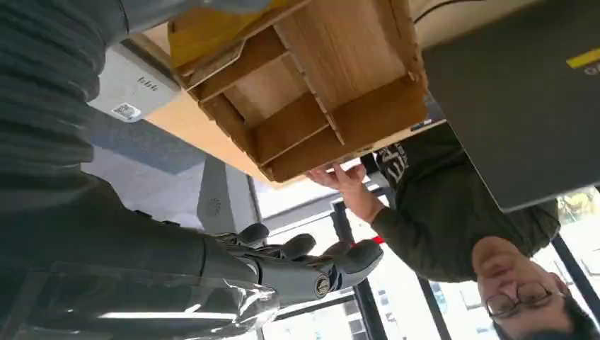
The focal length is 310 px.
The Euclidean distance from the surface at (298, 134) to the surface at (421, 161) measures 72.0 centimeters.
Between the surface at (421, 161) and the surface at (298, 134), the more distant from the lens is the surface at (421, 161).
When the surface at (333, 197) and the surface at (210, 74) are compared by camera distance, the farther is the surface at (333, 197).
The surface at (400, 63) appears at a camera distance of 34.1 centimeters.
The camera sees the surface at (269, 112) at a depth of 37.1 centimeters.
